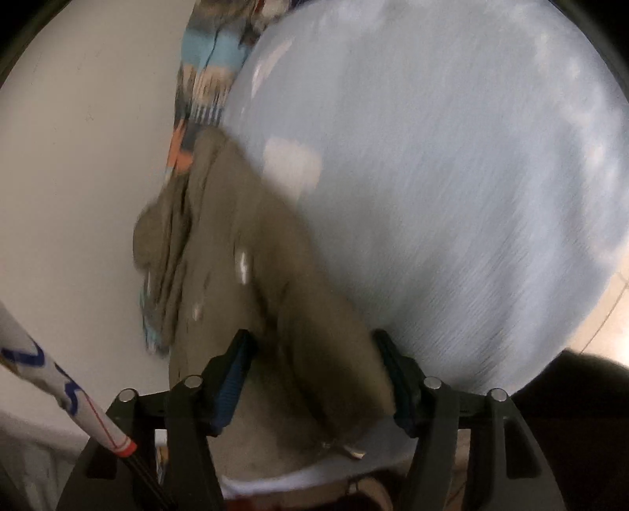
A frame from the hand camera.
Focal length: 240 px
The z-distance from the camera to the spot at (422, 213) is 4 inches.
The z-distance from the camera to the spot at (260, 210) is 5 inches.
The z-distance from the camera to the spot at (221, 297) is 6 inches.
